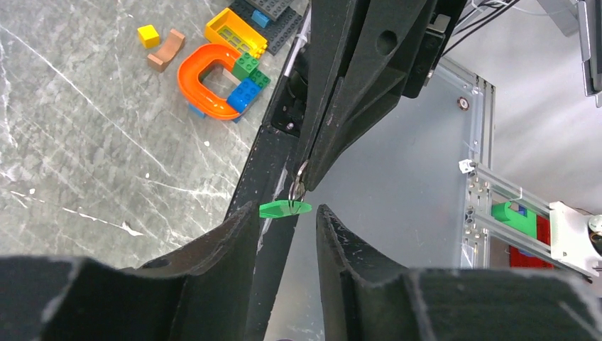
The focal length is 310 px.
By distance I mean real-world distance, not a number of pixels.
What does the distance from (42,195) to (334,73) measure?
46.6 centimetres

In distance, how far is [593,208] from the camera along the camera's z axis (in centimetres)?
165.5

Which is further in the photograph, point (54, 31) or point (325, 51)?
point (54, 31)

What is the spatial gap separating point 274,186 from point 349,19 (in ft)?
1.421

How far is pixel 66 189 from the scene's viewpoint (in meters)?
0.427

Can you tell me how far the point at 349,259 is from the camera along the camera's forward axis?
8.1 centimetres

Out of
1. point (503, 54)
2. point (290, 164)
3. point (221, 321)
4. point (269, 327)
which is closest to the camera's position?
point (221, 321)

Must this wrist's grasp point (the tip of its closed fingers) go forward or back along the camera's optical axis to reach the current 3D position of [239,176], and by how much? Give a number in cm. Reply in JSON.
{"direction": "forward", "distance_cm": 37.9}

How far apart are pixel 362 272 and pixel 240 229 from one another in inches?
1.93

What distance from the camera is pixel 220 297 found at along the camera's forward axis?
77 millimetres

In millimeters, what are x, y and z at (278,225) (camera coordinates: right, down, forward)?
(-36, 92, 525)

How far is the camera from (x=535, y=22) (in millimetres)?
790

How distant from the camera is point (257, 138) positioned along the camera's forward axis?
56.4 cm

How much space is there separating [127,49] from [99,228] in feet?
0.978

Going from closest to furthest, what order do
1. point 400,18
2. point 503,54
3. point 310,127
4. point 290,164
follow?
point 400,18 → point 310,127 → point 290,164 → point 503,54

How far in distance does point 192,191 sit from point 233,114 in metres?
0.146

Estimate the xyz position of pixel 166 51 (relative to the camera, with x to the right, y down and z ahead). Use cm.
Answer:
(-23.0, -20.8, 52.3)

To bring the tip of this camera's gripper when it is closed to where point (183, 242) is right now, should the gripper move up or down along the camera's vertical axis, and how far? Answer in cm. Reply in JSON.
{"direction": "down", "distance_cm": 9.0}

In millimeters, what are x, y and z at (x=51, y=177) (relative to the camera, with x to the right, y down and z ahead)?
(-347, 8, 424)

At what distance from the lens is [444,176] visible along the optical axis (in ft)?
2.359

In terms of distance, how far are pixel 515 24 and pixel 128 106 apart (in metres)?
0.945

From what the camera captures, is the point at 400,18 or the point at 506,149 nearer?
the point at 400,18

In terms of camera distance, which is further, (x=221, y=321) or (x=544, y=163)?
(x=544, y=163)

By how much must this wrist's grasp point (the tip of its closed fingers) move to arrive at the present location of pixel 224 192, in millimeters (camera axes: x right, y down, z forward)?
(-120, 15, 362)

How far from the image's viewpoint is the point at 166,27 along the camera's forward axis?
0.552 m

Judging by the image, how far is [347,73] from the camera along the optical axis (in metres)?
0.135

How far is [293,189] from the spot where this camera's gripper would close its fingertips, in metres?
0.017
